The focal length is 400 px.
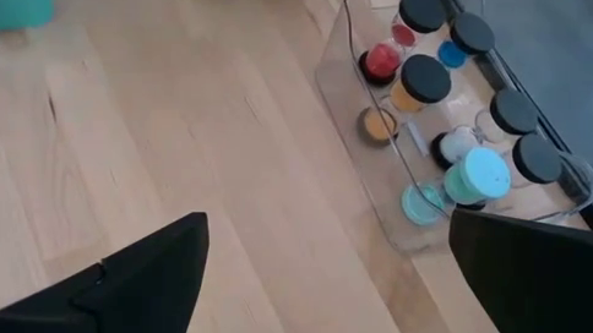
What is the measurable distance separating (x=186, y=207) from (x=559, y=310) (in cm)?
30.6

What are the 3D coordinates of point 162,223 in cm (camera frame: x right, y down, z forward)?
(-11.1, 4.7, 33.1)

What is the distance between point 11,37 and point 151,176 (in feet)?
0.590

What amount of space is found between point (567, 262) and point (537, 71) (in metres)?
2.177

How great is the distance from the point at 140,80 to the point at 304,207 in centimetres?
19.5

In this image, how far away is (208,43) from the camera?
41.0 cm

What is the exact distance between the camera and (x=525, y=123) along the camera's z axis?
35.1 cm

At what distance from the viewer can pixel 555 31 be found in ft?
6.715

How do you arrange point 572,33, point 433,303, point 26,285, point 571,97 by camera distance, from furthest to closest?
1. point 572,33
2. point 571,97
3. point 433,303
4. point 26,285

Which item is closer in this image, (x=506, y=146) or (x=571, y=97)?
(x=506, y=146)

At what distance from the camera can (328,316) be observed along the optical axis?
34.2 cm

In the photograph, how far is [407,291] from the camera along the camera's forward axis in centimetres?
37.2

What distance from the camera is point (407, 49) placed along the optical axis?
40.5 centimetres

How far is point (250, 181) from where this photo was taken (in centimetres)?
36.7

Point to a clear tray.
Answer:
(397, 219)

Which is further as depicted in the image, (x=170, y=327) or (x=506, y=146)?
(x=506, y=146)

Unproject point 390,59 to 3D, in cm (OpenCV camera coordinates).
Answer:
(10.0, -11.5, 42.4)

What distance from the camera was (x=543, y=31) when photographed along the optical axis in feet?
6.613
